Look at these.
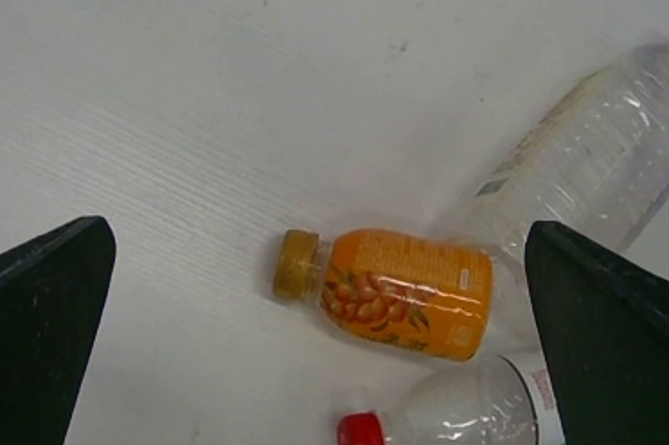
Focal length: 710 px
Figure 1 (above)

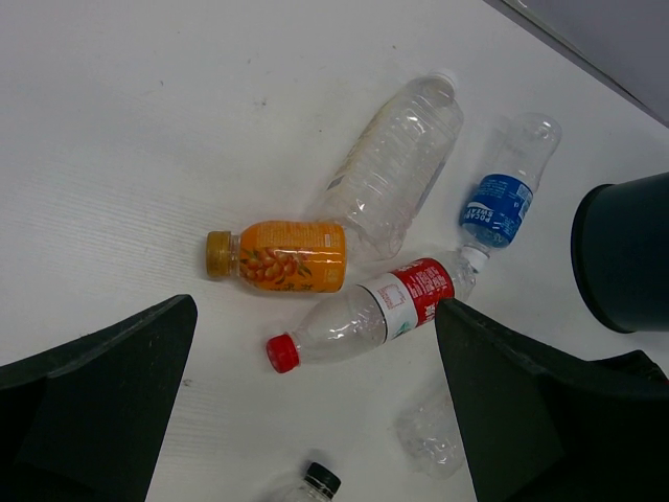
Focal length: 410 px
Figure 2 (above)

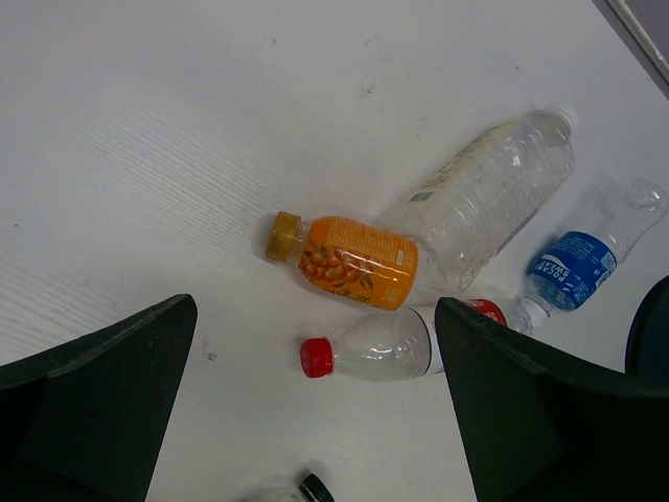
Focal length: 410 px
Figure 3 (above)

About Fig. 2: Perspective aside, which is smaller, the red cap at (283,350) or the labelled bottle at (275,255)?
red cap
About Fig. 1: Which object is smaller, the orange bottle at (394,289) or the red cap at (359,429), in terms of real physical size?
red cap
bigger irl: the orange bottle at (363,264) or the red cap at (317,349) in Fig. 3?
orange bottle
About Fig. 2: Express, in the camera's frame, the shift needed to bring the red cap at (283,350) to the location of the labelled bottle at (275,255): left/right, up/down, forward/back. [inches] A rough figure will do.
left by 0, then up by 3, then back by 1
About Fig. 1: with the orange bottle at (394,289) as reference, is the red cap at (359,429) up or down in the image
down
